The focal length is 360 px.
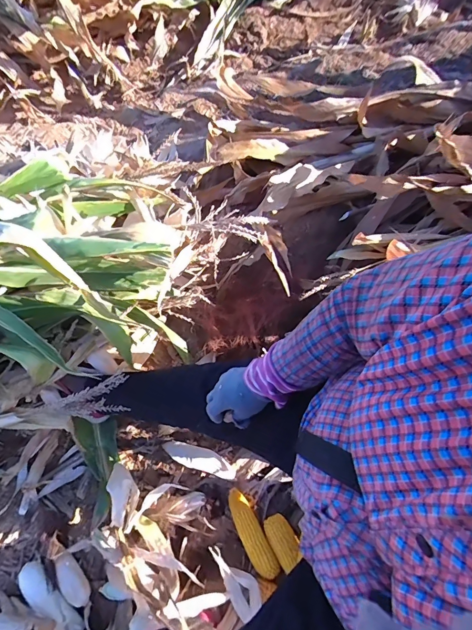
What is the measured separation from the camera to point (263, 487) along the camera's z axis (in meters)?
0.86

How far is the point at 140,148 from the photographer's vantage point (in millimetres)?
1143

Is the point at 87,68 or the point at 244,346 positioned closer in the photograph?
the point at 244,346

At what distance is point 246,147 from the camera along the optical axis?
121.0 centimetres

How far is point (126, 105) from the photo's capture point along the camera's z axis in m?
1.64

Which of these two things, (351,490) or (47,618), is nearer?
(351,490)

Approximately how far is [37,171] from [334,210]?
0.83m

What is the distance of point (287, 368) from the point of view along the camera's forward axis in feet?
1.80

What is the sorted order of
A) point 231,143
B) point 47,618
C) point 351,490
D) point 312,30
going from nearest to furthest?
point 351,490
point 47,618
point 231,143
point 312,30

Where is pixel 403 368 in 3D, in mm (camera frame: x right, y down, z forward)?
(184, 59, 396)

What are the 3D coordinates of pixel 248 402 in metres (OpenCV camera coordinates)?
(0.021, 0.146, 0.605)

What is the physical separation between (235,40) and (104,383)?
176.1 cm

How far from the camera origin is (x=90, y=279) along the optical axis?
0.89 metres

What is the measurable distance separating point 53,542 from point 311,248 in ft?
3.26

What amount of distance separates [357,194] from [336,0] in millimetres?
1236

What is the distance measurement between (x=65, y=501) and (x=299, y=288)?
789 millimetres

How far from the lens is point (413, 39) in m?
1.51

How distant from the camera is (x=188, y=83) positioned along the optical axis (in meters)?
1.64

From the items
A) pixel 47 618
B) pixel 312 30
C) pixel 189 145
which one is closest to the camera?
pixel 47 618

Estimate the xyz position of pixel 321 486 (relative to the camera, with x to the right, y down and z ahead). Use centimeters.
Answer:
(9.5, 19.0, 40.2)

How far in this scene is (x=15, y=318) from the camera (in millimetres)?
759

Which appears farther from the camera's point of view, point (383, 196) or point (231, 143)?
point (231, 143)

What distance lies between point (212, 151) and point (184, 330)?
66.1cm
